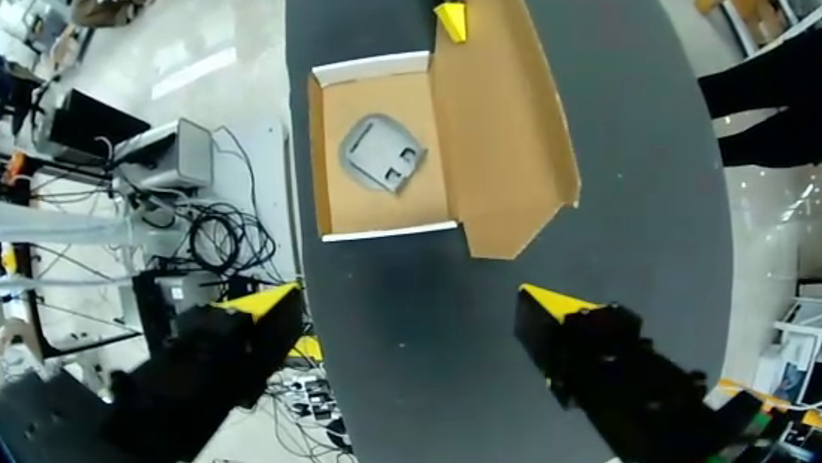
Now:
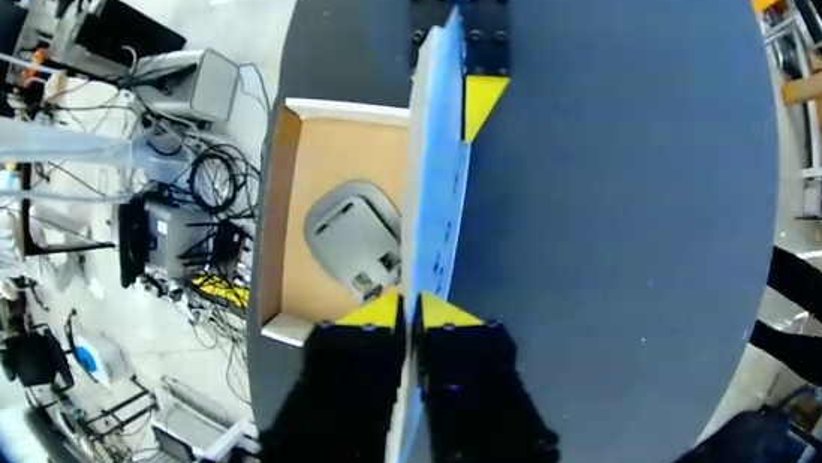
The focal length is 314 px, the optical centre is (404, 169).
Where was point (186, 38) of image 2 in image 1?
[149, 123]
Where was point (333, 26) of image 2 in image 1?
[319, 33]
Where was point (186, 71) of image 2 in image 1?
[165, 143]
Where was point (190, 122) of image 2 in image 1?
[179, 190]
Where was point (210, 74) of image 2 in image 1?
[188, 140]
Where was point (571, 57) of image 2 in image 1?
hidden
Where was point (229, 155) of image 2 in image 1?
[222, 212]
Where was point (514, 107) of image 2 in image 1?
hidden
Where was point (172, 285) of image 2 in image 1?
hidden
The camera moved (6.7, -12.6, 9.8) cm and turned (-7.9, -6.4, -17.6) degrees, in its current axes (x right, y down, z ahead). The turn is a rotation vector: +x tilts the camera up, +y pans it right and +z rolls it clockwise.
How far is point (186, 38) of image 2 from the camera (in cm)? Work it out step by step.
Same point in image 1: (149, 123)
Lens distortion: too large to triangulate
Depth ≈ 123.6 cm
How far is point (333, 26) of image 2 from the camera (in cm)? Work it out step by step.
Same point in image 1: (319, 33)
Lens distortion: too large to triangulate
Depth ≈ 28.7 cm
